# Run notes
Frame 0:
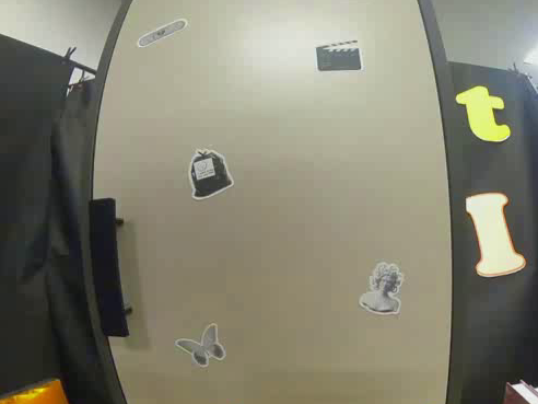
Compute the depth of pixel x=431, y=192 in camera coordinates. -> Around 31.4 cm
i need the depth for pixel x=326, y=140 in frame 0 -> Around 34.1 cm
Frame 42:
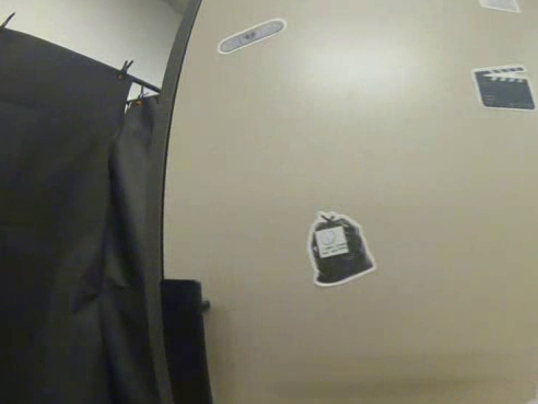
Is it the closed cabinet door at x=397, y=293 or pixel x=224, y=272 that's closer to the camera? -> The closed cabinet door at x=397, y=293
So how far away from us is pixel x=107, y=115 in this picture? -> Around 114.8 cm
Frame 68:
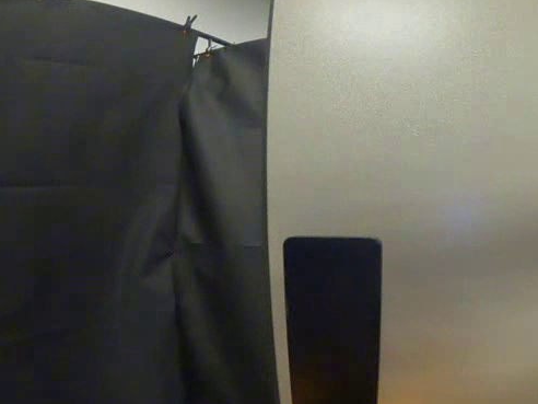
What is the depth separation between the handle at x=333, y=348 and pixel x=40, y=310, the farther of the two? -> Around 53.8 cm
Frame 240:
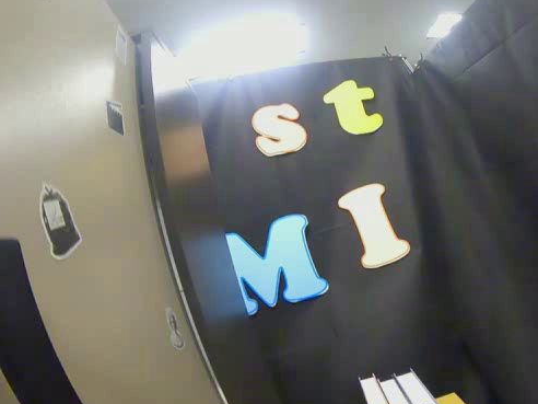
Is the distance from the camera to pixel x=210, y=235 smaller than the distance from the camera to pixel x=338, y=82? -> Yes
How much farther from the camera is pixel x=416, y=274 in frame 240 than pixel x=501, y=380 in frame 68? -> 80.9 cm
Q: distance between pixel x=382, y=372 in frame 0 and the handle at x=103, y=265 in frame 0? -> Around 32.2 cm
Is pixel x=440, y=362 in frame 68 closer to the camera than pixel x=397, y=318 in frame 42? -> Yes
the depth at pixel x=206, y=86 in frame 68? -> Around 110.6 cm
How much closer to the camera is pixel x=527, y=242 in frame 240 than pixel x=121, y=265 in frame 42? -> 31.8 cm
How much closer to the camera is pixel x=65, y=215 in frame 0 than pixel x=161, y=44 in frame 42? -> 92.9 cm
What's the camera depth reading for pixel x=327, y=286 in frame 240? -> Around 93.3 cm
